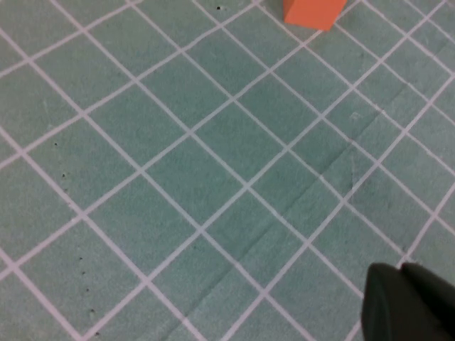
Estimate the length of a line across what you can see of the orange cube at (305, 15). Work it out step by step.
Physical size ≈ 3.8 cm
Edge pixels: (284, 15), (337, 15)
Size in pixels = 337 − 284 = 53 px
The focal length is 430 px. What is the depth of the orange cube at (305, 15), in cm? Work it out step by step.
Distance = focal length × physical size / size in pixels = 430 × 3.8 / 53 = 30.8 cm
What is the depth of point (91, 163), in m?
0.241
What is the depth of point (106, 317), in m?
0.209
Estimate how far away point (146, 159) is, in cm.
24.9
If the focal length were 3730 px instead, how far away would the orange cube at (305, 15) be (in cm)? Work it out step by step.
Distance = focal length × physical size / size in pixels = 3730 × 3.8 / 53 = 267.4 cm
